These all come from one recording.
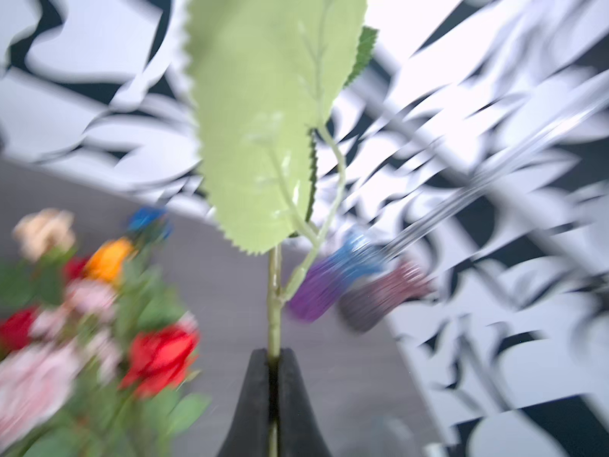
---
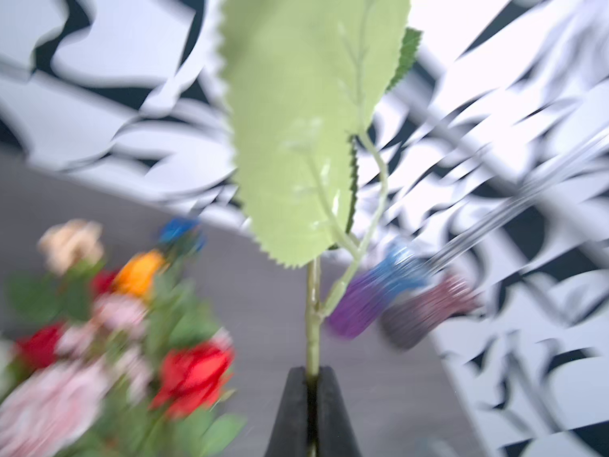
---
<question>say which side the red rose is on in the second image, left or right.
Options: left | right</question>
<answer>left</answer>
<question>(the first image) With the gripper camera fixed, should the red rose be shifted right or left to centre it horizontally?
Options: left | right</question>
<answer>right</answer>
